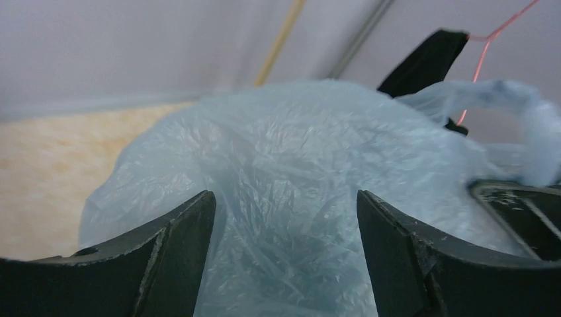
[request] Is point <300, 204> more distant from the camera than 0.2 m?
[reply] No.
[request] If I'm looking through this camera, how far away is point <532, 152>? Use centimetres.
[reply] 18.5 cm.
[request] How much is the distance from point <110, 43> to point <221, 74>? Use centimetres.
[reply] 27.4 cm.
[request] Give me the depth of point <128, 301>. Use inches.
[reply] 2.7 in.
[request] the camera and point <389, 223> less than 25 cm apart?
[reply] Yes.
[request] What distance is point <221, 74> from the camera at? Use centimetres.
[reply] 75.5 cm.
